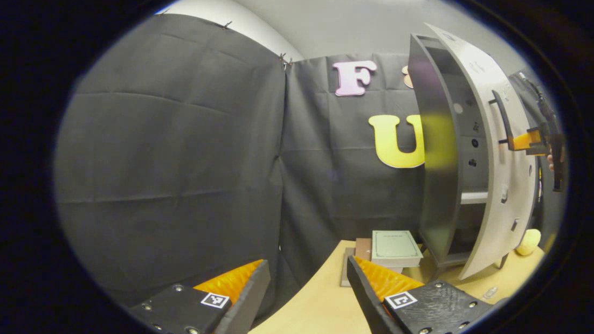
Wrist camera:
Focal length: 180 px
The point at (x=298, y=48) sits 2017mm from the camera.
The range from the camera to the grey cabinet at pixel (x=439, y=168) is 419mm.
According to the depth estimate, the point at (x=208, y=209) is 619mm from the camera.
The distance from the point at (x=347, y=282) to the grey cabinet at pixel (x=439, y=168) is 528mm.
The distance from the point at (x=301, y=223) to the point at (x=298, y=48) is 2628mm.
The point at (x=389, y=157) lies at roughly 795mm from the camera.
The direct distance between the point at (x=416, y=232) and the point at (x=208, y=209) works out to 1049mm.
